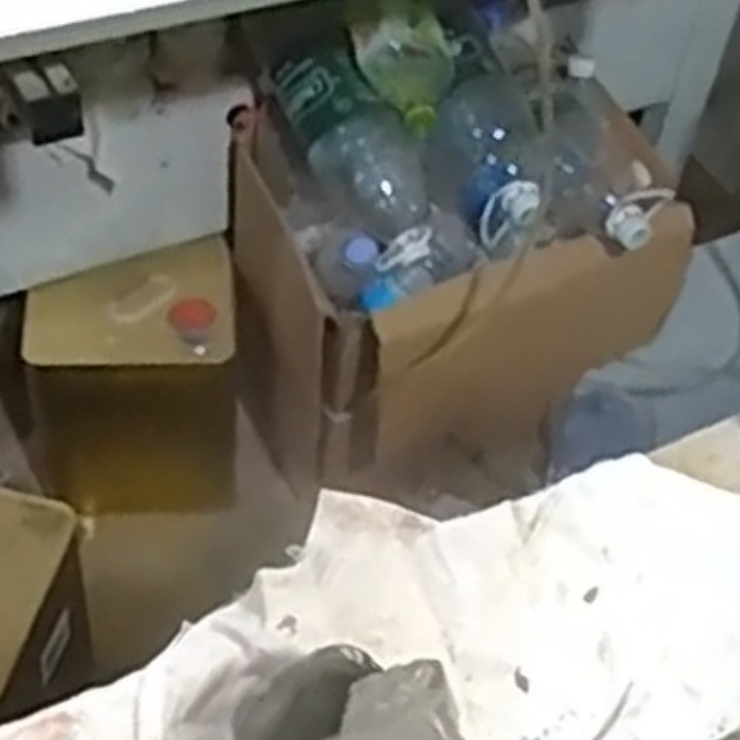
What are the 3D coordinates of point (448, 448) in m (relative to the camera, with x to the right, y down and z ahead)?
(0.094, 0.094, 1.523)

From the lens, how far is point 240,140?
4.820 ft

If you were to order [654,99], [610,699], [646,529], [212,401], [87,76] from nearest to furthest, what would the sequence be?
[610,699], [646,529], [87,76], [212,401], [654,99]

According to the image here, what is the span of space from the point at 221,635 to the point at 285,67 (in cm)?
88.2

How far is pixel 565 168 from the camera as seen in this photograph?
4.768 feet

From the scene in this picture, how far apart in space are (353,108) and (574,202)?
0.988ft

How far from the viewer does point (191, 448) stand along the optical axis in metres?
1.681

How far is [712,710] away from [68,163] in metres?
1.019

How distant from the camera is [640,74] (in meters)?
1.794

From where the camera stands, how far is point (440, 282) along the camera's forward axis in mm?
1350

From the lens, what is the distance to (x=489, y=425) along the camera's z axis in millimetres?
1541

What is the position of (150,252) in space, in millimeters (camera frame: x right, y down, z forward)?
(-273, -146, 1603)

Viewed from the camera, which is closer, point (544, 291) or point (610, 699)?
point (610, 699)

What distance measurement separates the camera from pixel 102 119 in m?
1.354

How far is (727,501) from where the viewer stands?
603 millimetres

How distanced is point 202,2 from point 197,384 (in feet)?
2.332

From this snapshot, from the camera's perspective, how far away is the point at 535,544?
595 mm

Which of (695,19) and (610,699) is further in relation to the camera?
(695,19)

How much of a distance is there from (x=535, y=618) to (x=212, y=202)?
109.8 cm

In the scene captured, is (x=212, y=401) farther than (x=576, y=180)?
Yes

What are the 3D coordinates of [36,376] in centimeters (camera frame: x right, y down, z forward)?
(-38.8, 0.8, 150.1)

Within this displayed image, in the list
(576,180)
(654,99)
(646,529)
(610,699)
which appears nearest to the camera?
(610,699)

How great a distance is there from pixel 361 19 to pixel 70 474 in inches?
27.59
